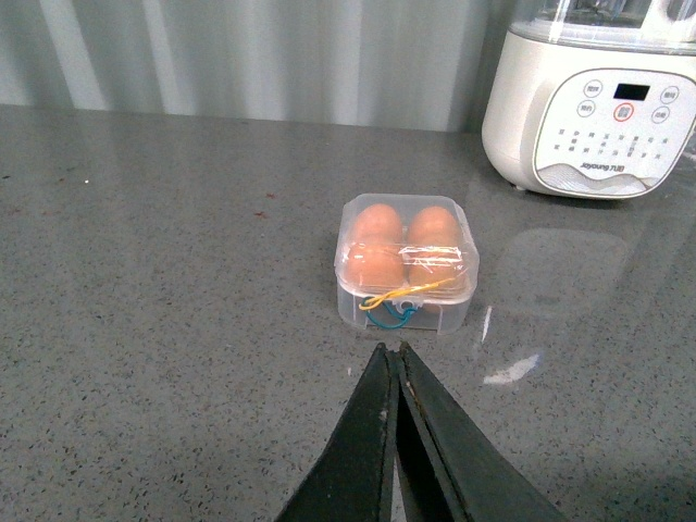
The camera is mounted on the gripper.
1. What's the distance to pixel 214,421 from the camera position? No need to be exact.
Close to 25 cm.
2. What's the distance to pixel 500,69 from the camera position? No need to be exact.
Close to 53 cm.
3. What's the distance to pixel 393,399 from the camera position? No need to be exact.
Close to 8 cm.
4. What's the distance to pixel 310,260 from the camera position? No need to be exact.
Close to 38 cm.
